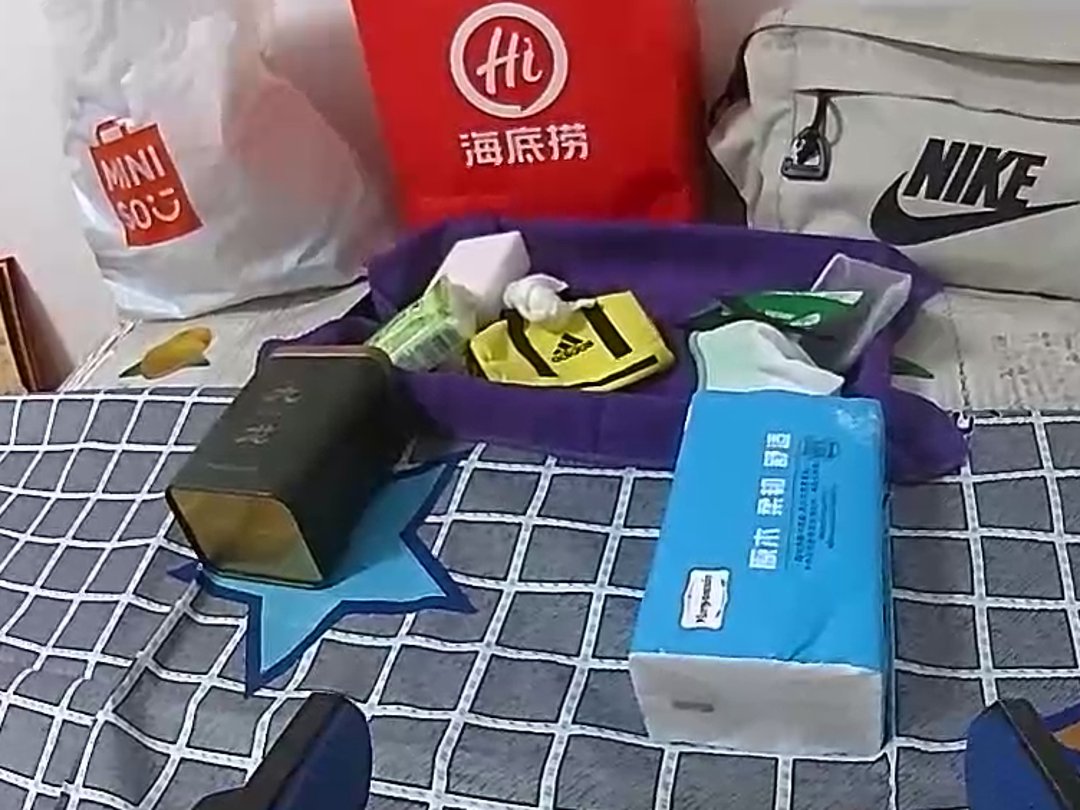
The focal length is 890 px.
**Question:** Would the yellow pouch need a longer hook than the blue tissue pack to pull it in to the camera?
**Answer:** yes

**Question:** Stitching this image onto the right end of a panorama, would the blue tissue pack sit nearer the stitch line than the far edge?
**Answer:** no

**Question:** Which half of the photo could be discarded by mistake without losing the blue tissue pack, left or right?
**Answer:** left

